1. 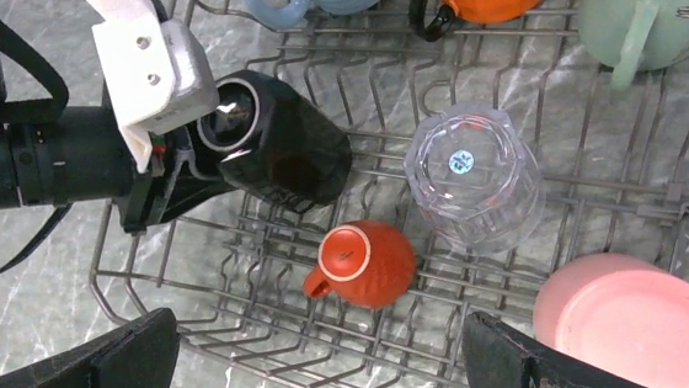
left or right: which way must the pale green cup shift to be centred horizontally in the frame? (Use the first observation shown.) left
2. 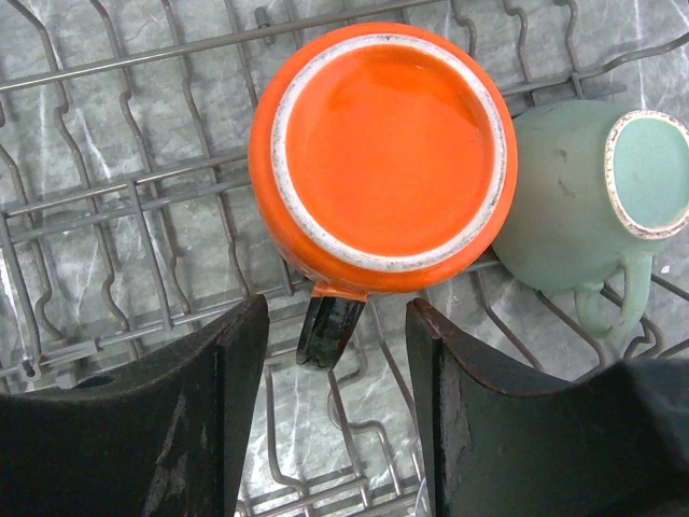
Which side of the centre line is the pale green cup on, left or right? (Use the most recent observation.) right
